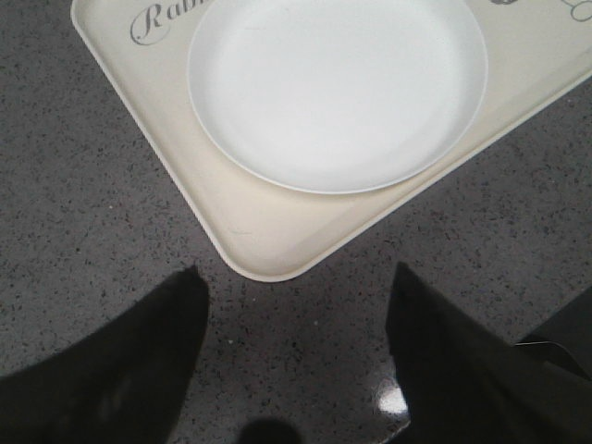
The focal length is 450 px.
**How far is it from the surface at (566,271) over to the surface at (227,252)?
A: 8 cm
B: 12 cm
C: 27 cm
D: 18 cm**
D

**I'm checking: the surface at (227,252) further than 17 cm from the camera?
A: No
B: Yes**
B

**From the camera, how far is the surface at (118,400)?
A: 8 cm
B: 5 cm**
A

**Which would the camera see as farther away: the surface at (190,104) or the surface at (566,271)?
A: the surface at (190,104)
B: the surface at (566,271)**
A

**distance the surface at (224,328) and the surface at (190,104)
A: 70 cm
B: 32 cm
C: 15 cm
D: 154 cm**
C

